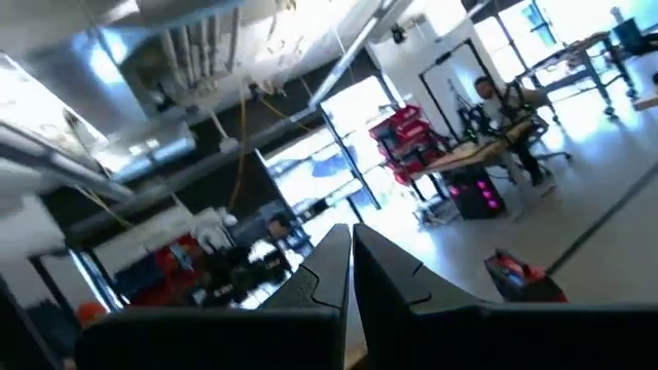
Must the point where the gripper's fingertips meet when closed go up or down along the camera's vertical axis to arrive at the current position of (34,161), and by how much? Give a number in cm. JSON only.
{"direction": "up", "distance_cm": 17.4}

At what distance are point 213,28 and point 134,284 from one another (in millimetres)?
3266

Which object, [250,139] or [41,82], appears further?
[250,139]

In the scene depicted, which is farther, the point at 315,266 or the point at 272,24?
the point at 272,24

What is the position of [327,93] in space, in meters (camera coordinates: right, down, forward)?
(0.014, -1.415, 5.182)

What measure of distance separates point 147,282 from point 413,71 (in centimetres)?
466.8

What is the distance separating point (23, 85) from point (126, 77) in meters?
0.928

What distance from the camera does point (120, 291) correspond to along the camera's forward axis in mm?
4223

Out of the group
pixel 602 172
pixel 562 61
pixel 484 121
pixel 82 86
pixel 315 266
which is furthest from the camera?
pixel 562 61

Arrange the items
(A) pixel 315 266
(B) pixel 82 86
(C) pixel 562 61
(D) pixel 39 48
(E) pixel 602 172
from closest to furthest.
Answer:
(A) pixel 315 266 → (D) pixel 39 48 → (B) pixel 82 86 → (E) pixel 602 172 → (C) pixel 562 61

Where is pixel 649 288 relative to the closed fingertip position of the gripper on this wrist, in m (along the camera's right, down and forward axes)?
(1.760, 0.552, 1.713)

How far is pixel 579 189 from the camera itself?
129.17 inches

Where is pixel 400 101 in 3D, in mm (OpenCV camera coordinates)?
(1097, -1236, 4968)

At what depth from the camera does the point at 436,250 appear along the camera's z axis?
147.00 inches

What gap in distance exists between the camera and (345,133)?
5.120m

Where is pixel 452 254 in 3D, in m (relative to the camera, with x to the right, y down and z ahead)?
(1.301, 0.720, 3.439)

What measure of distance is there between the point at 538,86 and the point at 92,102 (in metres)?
5.357

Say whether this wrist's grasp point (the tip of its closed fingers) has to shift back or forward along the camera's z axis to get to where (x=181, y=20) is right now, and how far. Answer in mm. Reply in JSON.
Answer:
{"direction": "forward", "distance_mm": 2022}

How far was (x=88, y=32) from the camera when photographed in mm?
1883

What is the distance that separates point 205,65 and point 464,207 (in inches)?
138.38

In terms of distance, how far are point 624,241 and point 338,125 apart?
144.07 inches

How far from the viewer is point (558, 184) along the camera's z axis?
3624 mm

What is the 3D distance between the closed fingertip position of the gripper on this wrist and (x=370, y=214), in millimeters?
5077

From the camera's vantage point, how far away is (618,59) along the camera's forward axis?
14.586 ft

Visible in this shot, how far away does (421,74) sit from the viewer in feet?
15.135

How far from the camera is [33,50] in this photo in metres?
1.787

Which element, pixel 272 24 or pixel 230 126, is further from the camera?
pixel 230 126
